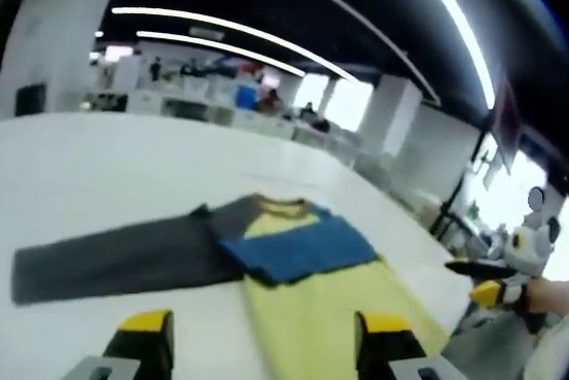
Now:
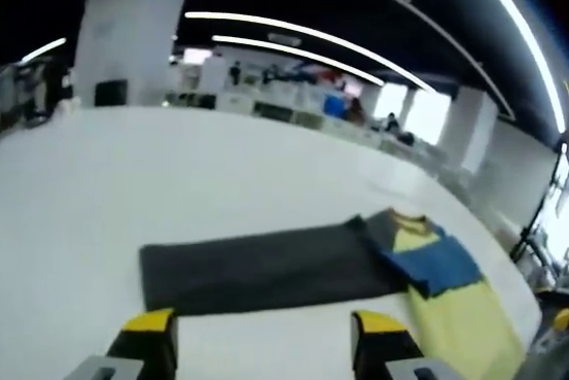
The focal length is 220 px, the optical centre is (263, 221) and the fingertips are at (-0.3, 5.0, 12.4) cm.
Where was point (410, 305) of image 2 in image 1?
[248, 293]
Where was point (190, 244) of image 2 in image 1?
[57, 243]
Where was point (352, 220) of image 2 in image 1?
[197, 210]
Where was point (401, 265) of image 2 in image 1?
[238, 252]
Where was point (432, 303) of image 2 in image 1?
[287, 289]
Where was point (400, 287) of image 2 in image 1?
[237, 275]
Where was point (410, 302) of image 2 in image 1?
[246, 290]
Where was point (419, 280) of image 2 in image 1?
[251, 268]
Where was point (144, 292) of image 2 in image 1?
[14, 290]
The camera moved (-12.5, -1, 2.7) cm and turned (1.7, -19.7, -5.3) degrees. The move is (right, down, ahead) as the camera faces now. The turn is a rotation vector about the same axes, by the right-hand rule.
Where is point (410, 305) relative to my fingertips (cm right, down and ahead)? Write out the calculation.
In image 1: (248, 293)
Lens distortion: too large to triangulate
Estimated depth ≈ 21.5 cm
Right of the camera ≈ 18.4 cm
Down from the camera ≈ 10.6 cm
Offset = (right, down, depth) − fingertips = (18.4, 10.6, 21.5) − (-0.3, 5.0, 12.4) = (18.7, 5.6, 9.1) cm
Between the fingers? no
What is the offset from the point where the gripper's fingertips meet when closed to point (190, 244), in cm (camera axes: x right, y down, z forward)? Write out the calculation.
In image 1: (57, 243)
Lens distortion: too large to triangulate
Estimated depth ≈ 23.5 cm
Right of the camera ≈ -8.1 cm
Down from the camera ≈ 2.6 cm
Offset = (right, down, depth) − fingertips = (-8.1, 2.6, 23.5) − (-0.3, 5.0, 12.4) = (-7.8, -2.4, 11.1) cm
Between the fingers? no
